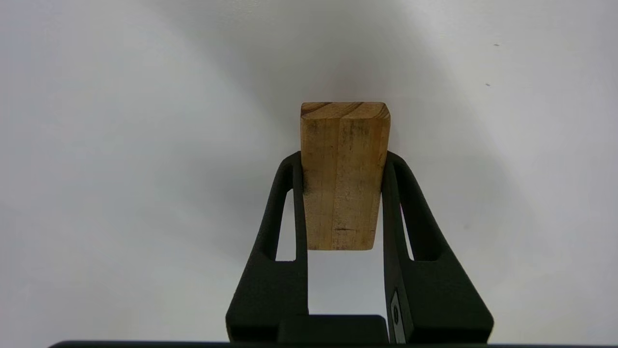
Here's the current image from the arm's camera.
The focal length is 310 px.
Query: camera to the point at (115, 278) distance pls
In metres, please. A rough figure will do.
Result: 0.19
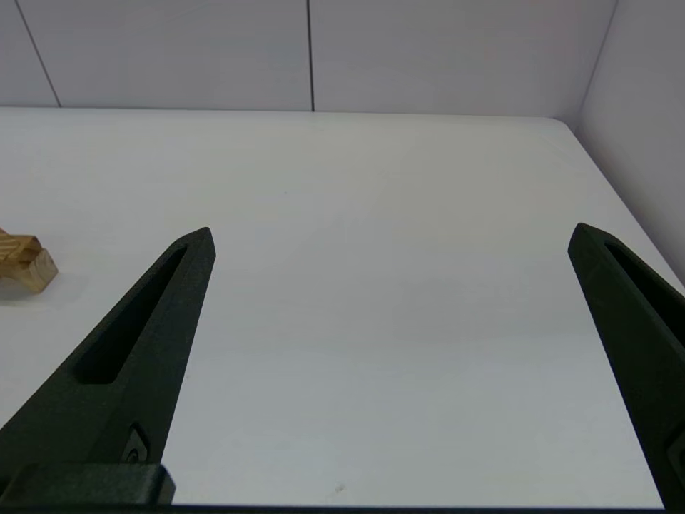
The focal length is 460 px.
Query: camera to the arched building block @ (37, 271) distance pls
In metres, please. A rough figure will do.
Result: 0.40
